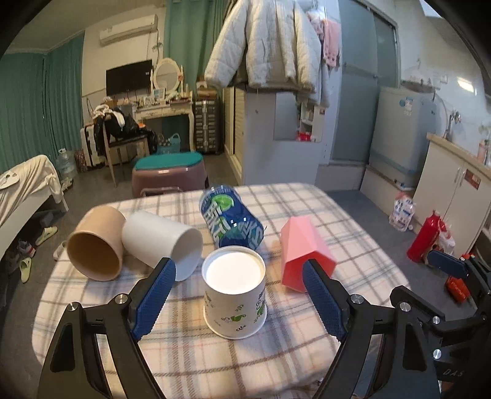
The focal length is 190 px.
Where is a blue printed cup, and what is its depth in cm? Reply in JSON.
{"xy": [231, 219], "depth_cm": 24.2}
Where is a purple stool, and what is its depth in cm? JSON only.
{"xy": [169, 175], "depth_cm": 69.7}
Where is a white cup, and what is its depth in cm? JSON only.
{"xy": [164, 241], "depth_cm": 20.1}
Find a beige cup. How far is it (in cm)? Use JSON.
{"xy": [96, 242], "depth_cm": 24.6}
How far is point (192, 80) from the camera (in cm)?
207.5
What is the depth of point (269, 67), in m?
0.809
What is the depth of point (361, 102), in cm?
116.0
